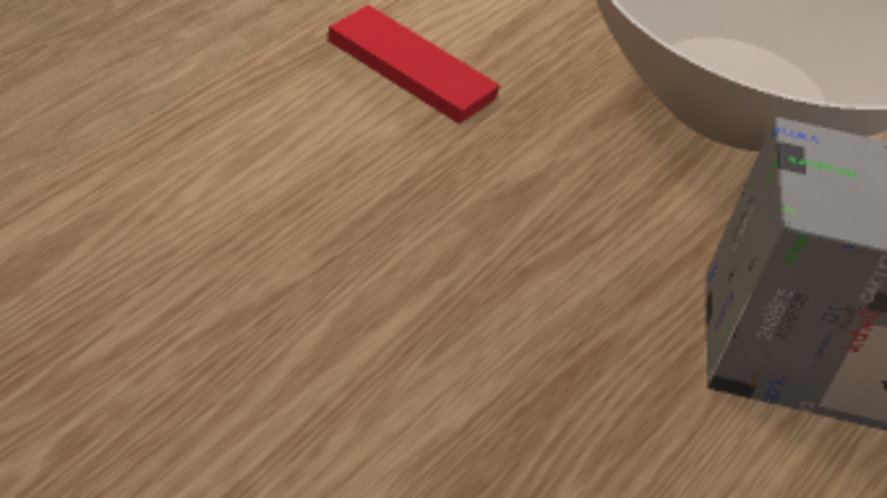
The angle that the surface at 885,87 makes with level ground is 49°.
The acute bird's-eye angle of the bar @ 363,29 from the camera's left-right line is 38°.
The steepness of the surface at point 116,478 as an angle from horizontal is 0°.
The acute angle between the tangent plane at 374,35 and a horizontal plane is 1°.
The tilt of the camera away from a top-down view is 47°.
